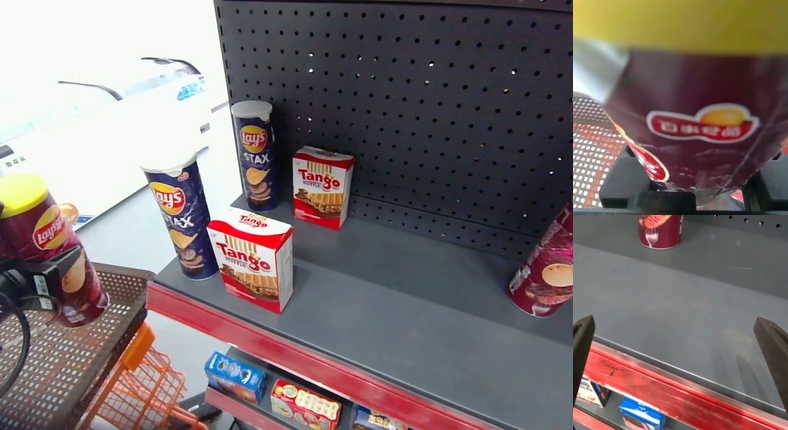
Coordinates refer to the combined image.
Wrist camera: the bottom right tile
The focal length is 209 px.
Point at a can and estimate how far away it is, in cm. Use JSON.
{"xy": [661, 231], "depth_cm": 26.3}
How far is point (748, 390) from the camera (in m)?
0.149
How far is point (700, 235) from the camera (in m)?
0.283
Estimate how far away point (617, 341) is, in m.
0.177
